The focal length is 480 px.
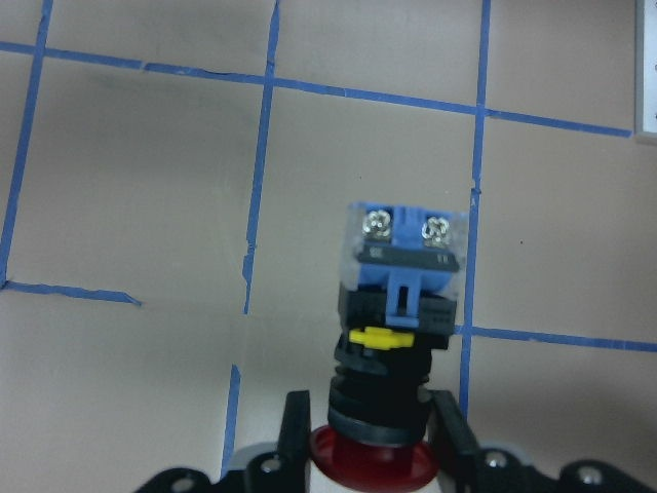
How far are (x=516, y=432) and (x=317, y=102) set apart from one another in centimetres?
41.5

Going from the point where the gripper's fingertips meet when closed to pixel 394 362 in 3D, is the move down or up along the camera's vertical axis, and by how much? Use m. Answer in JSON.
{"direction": "up", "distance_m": 0.027}

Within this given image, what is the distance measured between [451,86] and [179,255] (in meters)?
0.353

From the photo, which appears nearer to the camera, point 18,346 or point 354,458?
point 354,458

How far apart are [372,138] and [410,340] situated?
427 mm

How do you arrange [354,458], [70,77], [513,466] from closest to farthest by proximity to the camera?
[513,466]
[354,458]
[70,77]

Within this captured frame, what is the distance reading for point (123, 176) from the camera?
19.33 inches

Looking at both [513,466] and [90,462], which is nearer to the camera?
[513,466]

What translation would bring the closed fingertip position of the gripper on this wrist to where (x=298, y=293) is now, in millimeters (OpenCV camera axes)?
(-47, -11, 337)

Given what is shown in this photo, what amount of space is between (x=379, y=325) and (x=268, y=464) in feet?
0.143

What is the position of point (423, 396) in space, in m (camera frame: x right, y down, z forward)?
(0.026, 0.042, 0.135)

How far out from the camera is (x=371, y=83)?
0.532 metres

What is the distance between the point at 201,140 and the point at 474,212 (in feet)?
1.005

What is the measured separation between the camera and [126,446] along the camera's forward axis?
0.463m

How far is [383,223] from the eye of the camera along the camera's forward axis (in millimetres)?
131

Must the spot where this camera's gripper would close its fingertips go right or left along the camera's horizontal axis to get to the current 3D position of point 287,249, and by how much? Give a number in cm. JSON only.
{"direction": "left", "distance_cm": 5.8}

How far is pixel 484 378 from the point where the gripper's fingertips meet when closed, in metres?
0.387

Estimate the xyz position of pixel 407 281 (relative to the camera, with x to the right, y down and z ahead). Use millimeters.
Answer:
(20, 9, 125)

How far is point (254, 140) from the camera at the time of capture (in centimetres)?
51.0

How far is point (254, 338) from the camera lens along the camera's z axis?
1.597ft

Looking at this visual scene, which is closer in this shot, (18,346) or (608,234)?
(18,346)

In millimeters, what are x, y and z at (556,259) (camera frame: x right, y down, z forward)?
(252, 12, 532)

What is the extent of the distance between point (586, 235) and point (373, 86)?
29.4 centimetres

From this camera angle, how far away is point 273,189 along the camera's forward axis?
1.662ft

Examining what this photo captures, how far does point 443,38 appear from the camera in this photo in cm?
54.8

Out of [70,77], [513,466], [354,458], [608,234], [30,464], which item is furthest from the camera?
[608,234]

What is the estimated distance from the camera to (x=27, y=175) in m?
0.481
